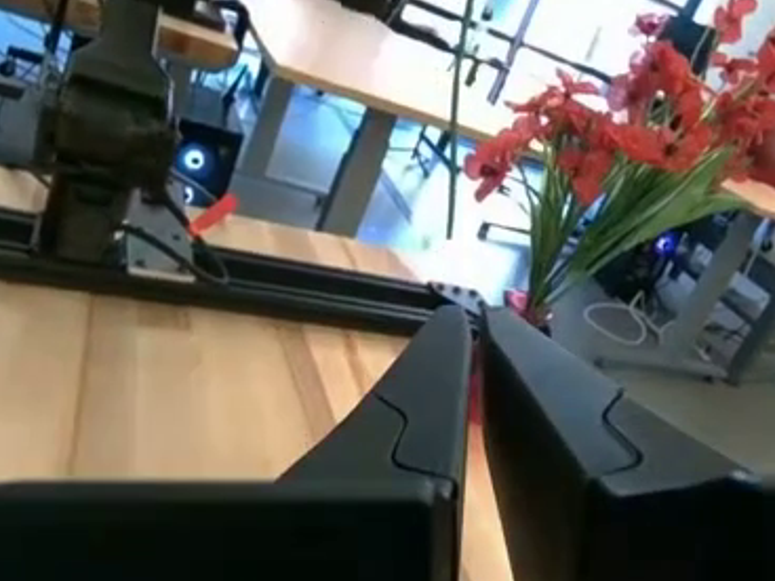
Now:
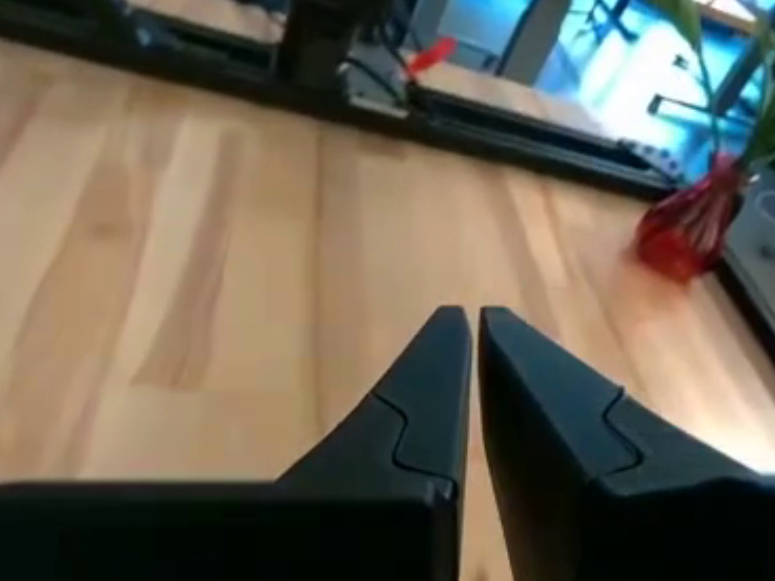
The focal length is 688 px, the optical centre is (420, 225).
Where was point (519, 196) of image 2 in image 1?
[320, 355]
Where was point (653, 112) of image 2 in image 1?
[483, 238]
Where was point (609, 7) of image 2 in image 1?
[433, 142]
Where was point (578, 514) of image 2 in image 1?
on the gripper
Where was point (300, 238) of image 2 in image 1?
[50, 441]
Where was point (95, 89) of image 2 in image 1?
out of view
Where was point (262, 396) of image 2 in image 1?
out of view
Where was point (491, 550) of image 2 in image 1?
out of view
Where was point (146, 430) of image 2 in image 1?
out of view
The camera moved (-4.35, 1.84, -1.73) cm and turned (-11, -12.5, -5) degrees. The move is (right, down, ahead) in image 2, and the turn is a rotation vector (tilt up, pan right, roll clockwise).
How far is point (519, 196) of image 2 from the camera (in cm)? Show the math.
Match in image 1: (320, 355)
Lens distortion: small
Without the rotation = (320, 355) rotated by (11, 12.5, 5) degrees = (467, 218)
Shift in x = 467 - 519 = -52 px
Pixels from centre = 467 - 420 = 47 px
Depth = (focal length * move right - pixels from centre * move ahead) / shift = (688 * (-4.35) - 47 * (-1.73)) / (-52) = (-2992.8 - (-81.31)) / (-52) = -2911.49 / (-52) = 56.0 cm
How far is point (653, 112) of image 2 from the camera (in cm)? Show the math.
Match in image 1: (483, 238)
Lens distortion: small
Without the rotation = (483, 238) rotated by (11, 12.5, 5) degrees = (647, 115)
Shift in x = 647 - 653 = -6 px, too small to triangulate
Depth by eye: about 331.6 cm
